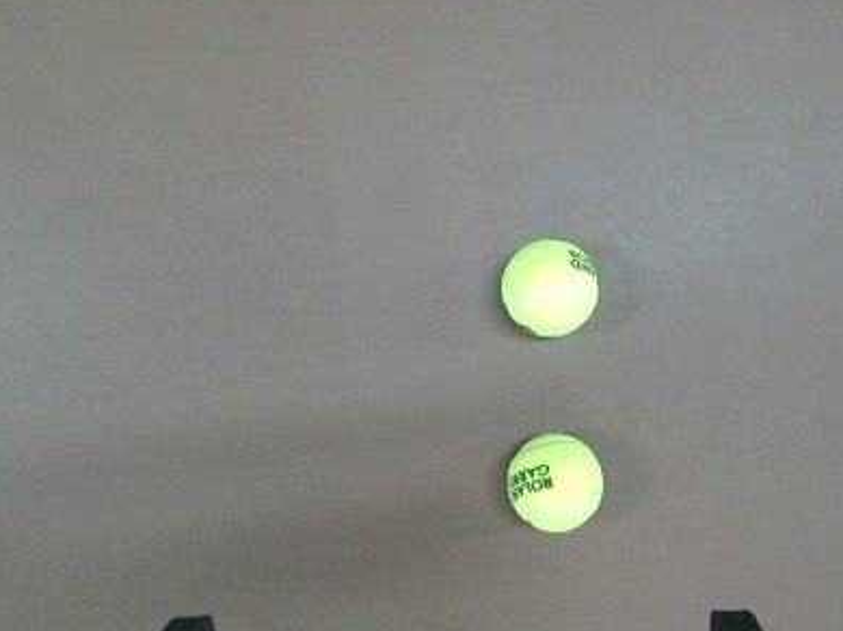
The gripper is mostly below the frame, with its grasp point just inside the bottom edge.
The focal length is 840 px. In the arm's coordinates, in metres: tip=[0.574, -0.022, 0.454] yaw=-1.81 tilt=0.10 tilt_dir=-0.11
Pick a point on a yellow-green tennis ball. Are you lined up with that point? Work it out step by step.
Yellow-green tennis ball: pixel (554, 480)
Going straight down, the gripper lands at: (508, 394)
Error right in the picture ≈ 0.031 m
Error up in the picture ≈ -0.053 m
Picture right, in the arm's axes = (cos(yaw), sin(yaw)) = (cos(-1.81), sin(-1.81)) = (-0.237, -0.972)
Picture up, in the arm's axes = (-sin(yaw), cos(yaw)) = (0.972, -0.237)
Move = error right × picture right + error up × picture up = 0.031 × (-0.237, -0.972) + (-0.053) × (0.972, -0.237) = (-0.059, -0.018) m
New position = tip + move = (0.574, -0.022) + (-0.059, -0.018) = (0.515, -0.040) m
Distance to move = √((-0.059)² + (-0.018)²) = 0.062 m
Lined up (within 0.02 m)? 0.062 ≥ 0.02, so no
